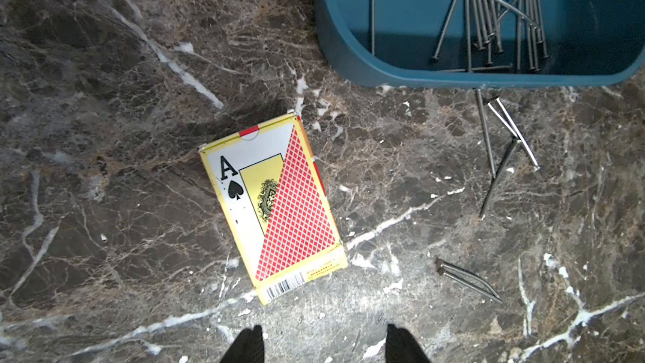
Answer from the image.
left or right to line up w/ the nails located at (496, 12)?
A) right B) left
A

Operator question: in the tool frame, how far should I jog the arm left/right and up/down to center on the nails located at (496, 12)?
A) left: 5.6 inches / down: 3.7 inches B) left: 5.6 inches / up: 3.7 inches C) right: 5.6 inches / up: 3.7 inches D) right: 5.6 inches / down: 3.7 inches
C

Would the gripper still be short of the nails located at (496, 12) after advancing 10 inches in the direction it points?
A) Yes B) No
B

